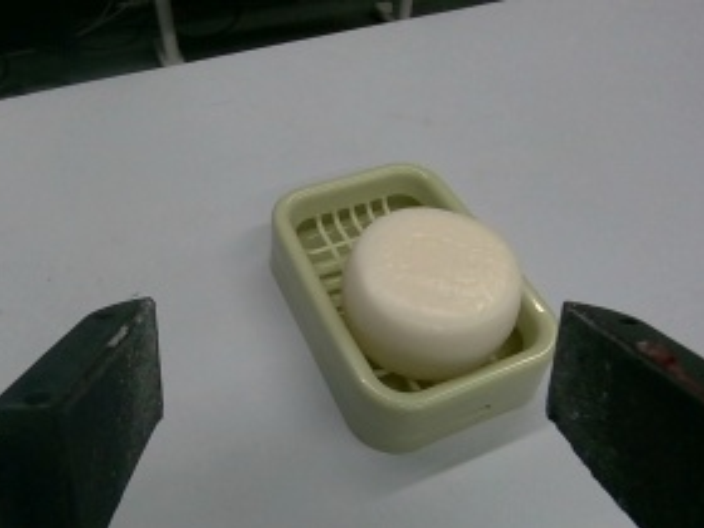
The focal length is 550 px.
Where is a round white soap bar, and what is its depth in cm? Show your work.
Location: (431, 292)
Edges: (344, 266), (513, 322)
Size in the image = √((513 - 344)² + (322 - 266)²) = 178 px
Physical size ≈ 6.3 cm
Depth = focal length · physical size / size in the image = 550 · 6.3 / 178 = 19.5 cm
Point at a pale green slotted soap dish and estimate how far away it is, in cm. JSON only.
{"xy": [398, 421], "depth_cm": 19.0}
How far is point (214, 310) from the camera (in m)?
0.244
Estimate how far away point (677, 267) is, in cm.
26.4
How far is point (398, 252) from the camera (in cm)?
20.0
